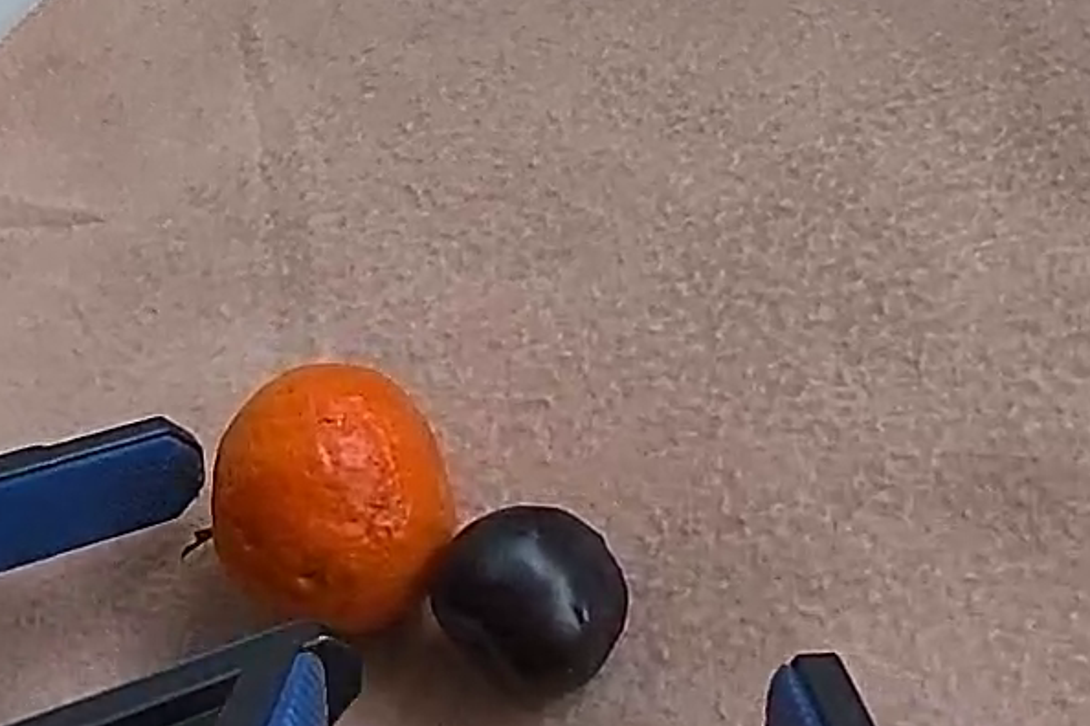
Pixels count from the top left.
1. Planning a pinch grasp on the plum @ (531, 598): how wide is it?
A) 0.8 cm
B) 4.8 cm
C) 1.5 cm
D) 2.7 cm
D
